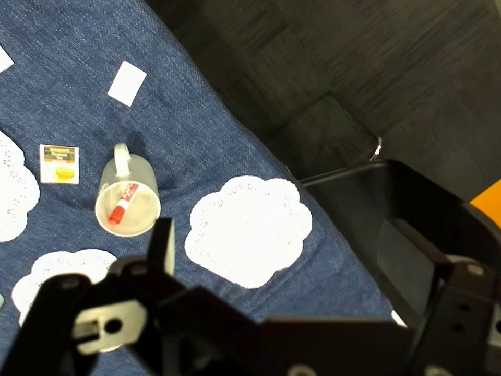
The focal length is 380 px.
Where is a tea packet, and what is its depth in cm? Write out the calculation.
Location: (59, 165)
Edge pixels: (39, 164), (78, 164)
Apparent span = 78 - 39 = 39 px
True span ~ 5.9 cm
Depth = focal length * true span / apparent span = 380 * 5.9 / 39 = 57.5 cm
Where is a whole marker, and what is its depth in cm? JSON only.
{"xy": [121, 205], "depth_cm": 53.6}
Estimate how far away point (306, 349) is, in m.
0.081
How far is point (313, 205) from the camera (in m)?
0.751
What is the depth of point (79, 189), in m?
0.639
